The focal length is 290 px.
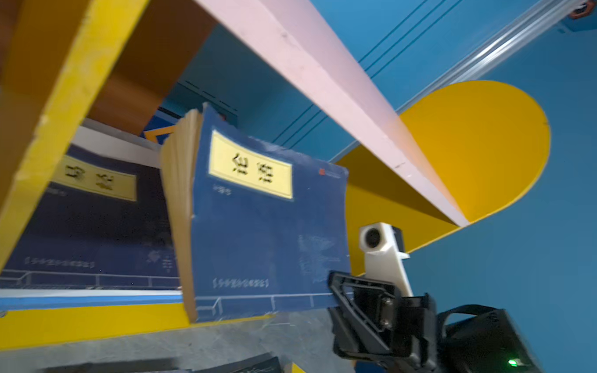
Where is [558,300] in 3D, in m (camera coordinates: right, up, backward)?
(0.516, -0.221, -0.694)

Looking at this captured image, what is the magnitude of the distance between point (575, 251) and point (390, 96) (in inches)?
19.55

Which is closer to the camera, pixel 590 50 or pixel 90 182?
pixel 90 182

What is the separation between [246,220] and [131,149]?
213mm

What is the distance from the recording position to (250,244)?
0.681 feet

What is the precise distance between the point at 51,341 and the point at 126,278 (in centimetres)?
16.7

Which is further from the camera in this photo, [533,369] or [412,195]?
[412,195]

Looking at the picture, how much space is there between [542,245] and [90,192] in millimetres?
860

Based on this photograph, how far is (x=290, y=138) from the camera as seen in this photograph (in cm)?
84.0

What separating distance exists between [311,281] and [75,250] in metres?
0.202

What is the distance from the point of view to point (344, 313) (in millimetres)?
279

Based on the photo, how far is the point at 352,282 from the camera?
29.4cm

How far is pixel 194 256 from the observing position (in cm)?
16.7

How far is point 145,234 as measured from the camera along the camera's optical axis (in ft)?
0.914

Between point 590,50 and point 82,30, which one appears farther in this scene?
point 590,50

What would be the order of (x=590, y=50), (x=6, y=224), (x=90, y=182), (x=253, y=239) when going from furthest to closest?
(x=590, y=50), (x=90, y=182), (x=253, y=239), (x=6, y=224)

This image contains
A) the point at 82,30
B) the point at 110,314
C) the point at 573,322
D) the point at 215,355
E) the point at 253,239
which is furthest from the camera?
the point at 573,322

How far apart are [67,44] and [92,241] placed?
202 millimetres

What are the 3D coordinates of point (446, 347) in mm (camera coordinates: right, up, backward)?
(149, -158, -329)

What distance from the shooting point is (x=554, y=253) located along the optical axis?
716mm

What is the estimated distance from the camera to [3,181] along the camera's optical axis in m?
0.126

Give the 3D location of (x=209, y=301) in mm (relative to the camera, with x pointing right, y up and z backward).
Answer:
(-53, -64, -165)

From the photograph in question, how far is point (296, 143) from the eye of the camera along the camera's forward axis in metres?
0.871
